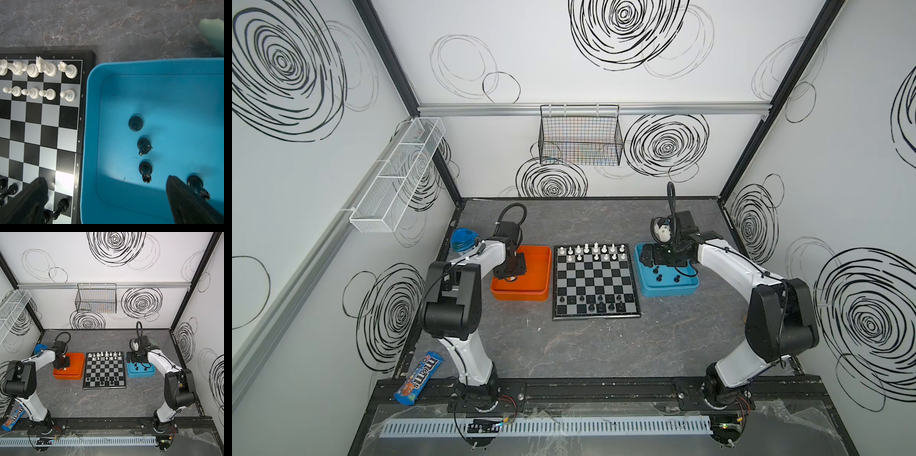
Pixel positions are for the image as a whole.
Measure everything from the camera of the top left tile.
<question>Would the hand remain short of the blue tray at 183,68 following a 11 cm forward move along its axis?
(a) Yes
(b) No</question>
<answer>(b)</answer>
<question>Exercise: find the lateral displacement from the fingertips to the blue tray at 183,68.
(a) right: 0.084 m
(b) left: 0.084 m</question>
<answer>(a)</answer>
